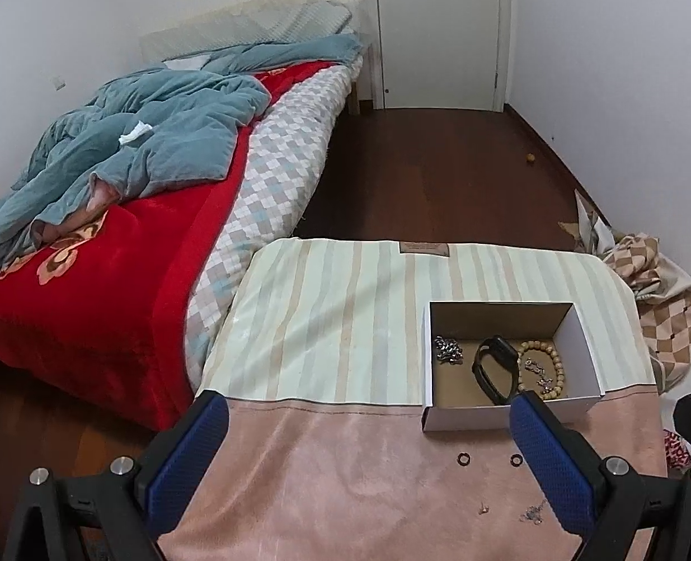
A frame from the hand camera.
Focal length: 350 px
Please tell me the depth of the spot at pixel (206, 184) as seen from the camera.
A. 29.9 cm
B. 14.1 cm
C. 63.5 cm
C. 63.5 cm
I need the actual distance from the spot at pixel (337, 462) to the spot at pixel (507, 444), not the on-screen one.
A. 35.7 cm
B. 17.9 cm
B. 17.9 cm
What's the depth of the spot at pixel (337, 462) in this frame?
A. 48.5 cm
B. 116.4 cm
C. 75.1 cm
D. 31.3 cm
D. 31.3 cm
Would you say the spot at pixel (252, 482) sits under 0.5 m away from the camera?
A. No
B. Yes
B. Yes
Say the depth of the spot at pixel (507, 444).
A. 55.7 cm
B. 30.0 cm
B. 30.0 cm
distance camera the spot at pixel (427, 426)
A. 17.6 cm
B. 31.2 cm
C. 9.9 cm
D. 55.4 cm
B. 31.2 cm
